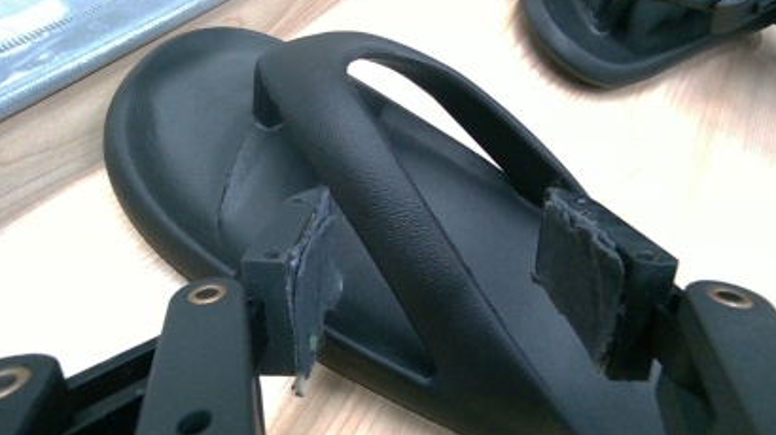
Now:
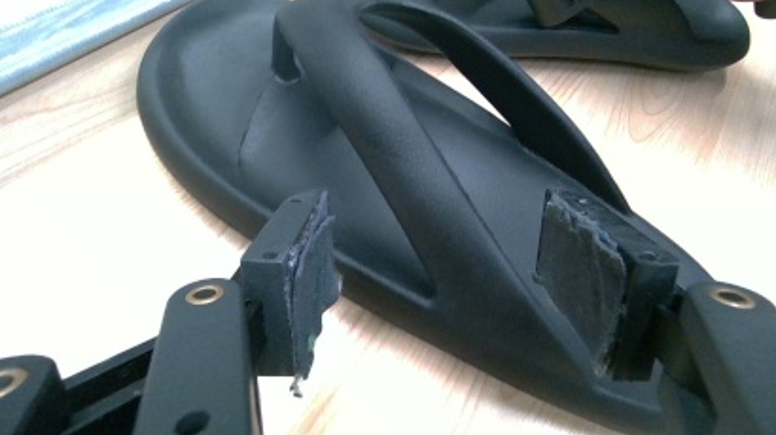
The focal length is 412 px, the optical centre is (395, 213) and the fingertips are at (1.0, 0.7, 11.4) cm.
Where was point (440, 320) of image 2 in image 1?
[441, 399]
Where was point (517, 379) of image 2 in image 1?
out of view
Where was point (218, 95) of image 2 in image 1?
[194, 146]
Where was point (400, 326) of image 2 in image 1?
[395, 401]
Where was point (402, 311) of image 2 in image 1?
[399, 388]
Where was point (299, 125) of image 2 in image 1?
[283, 177]
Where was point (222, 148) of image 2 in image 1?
[199, 208]
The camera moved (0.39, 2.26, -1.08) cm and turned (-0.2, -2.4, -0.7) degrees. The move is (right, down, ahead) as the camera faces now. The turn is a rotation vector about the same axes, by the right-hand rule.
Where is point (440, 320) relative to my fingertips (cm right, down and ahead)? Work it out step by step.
In image 1: (441, 399)
Lens distortion: small
With the camera's turn undone = (441, 399) rotated by (0.2, 2.4, 0.7) degrees = (456, 399)
Disparity in y = 399 - 320 = 79 px
Pixels from centre = 399 - 213 = 186 px
Depth = (focal length × move down - pixels from centre × move ahead) / disparity = (412 × 2.26 - 186 × (-1.08)) / 79 = (931.12 - (-200.88)) / 79 = 1132 / 79 = 14.3 cm
Right of the camera = (x - centre x) × depth / focal length = (440 - 395) × 14.3 / 412 = 1.6 cm
Down from the camera = (y - centre y) × depth / focal length = (320 - 213) × 14.3 / 412 = 3.7 cm
Offset = (right, down, depth) - fingertips = (1.6, 3.7, 14.3) - (1.0, 0.7, 11.4) = (0.6, 3.0, 2.9) cm
Between the fingers? no
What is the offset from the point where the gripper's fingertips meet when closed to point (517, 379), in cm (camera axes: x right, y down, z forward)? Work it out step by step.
In image 1: out of view, so can't triangulate
Depth ≈ 14.4 cm
Right of the camera = (x - centre x) × depth / focal length = (517 - 395) × 14.4 / 412 = 4.3 cm
Down from the camera = (y - centre y) × depth / focal length = (379 - 213) × 14.4 / 412 = 5.8 cm
Offset = (right, down, depth) - fingertips = (4.3, 5.8, 14.4) - (1.0, 0.7, 11.4) = (3.3, 5.1, 3.0) cm
Between the fingers? no
